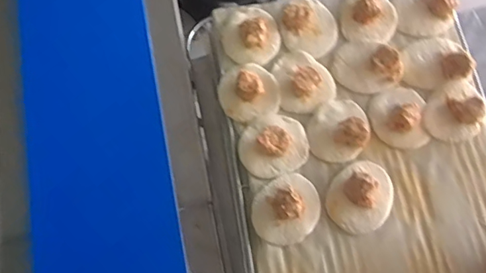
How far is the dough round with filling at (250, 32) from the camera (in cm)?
79.3
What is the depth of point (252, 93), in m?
0.74
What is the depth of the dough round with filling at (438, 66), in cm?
78.3
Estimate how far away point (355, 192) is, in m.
0.69
